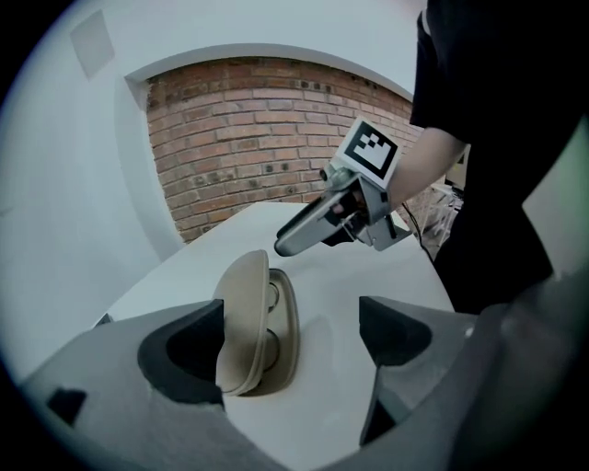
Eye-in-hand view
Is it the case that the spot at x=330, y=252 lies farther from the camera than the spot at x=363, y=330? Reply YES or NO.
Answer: YES.
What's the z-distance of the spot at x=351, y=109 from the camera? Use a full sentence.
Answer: The spot at x=351, y=109 has a depth from the camera of 59.5 centimeters.
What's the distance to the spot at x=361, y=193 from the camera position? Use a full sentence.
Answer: Measured from the camera, the spot at x=361, y=193 is 13.8 centimeters away.
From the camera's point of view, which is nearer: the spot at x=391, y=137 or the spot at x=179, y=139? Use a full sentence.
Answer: Of the two, the spot at x=391, y=137 and the spot at x=179, y=139, the one nearest the camera is the spot at x=391, y=137.
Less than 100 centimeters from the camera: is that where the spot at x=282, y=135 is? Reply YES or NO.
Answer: YES.
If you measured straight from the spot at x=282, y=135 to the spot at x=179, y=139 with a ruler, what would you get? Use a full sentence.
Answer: Measured point to point, the spot at x=282, y=135 and the spot at x=179, y=139 are 45.4 centimeters apart.
